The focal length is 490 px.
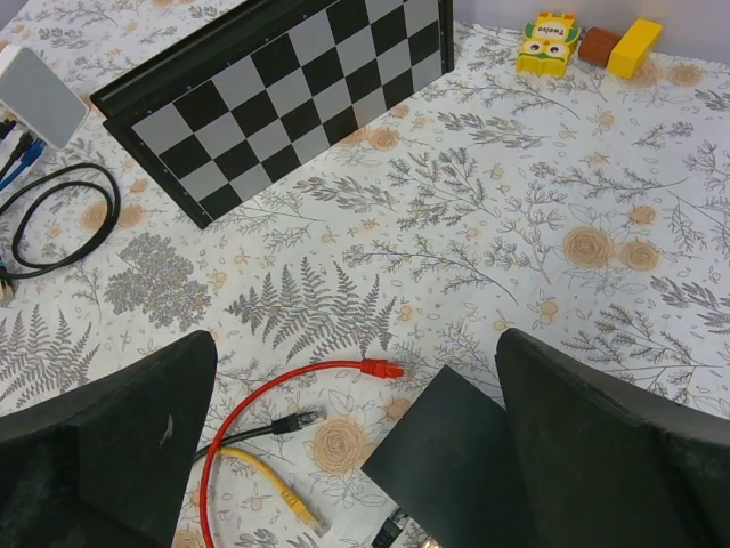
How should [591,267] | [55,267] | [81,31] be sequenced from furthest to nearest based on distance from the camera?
[81,31]
[55,267]
[591,267]

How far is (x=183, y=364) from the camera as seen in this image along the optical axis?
0.122 m

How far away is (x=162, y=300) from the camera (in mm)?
472

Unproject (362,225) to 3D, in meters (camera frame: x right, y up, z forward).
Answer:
(-0.003, 0.046, 0.468)

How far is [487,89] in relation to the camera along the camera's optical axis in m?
0.510

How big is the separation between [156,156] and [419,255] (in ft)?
0.784

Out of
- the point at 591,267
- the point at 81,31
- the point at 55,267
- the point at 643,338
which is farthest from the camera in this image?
the point at 81,31

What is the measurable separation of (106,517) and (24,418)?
0.073 ft

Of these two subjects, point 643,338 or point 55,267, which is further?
point 55,267

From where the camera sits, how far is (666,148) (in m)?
0.444

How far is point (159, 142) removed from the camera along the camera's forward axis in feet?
1.307

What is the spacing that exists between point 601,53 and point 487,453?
1.292ft

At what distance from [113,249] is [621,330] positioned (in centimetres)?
48.4

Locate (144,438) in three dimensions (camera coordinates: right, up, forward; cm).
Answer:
(-4.5, -3.4, 9.9)

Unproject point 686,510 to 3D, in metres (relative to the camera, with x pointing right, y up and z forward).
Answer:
(0.042, -0.031, 0.064)

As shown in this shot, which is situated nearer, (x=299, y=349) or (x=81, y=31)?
(x=299, y=349)

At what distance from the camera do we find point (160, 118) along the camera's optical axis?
1.254 feet

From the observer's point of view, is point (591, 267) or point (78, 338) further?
point (78, 338)

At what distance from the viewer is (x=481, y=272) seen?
42.7 centimetres

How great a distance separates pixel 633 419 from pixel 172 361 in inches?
3.78

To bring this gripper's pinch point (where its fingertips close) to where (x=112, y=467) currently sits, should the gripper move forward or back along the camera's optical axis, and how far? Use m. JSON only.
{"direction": "back", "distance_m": 0.062}

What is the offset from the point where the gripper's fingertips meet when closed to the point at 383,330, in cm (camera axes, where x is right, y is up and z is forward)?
(1.9, -2.8, 27.2)

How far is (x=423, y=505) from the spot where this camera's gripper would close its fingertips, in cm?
23.8

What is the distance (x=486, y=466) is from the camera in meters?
0.341

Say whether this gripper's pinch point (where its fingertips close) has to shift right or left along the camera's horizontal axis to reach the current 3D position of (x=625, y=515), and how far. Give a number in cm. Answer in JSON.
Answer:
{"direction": "right", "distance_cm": 4.5}

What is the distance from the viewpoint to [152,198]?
1.738 ft

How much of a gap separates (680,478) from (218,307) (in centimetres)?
43.3
